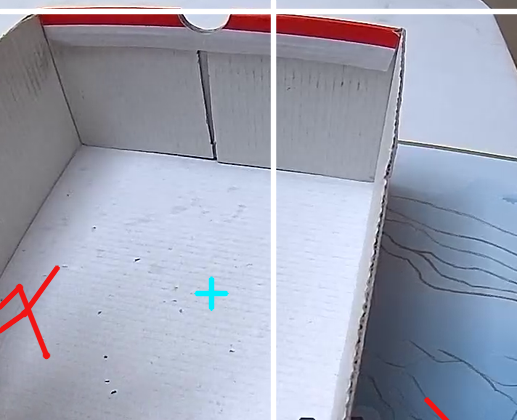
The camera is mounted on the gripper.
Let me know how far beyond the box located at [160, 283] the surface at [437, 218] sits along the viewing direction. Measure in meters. 0.04
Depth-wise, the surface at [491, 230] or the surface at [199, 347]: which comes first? surface at [199, 347]
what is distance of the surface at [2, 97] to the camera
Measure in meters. 0.25
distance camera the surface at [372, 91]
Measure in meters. 0.25
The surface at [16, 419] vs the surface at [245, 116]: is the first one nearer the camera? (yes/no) yes
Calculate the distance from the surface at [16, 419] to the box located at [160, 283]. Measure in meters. 0.09
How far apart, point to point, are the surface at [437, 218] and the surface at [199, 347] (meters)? 0.15
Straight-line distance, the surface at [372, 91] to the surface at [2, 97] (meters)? 0.18
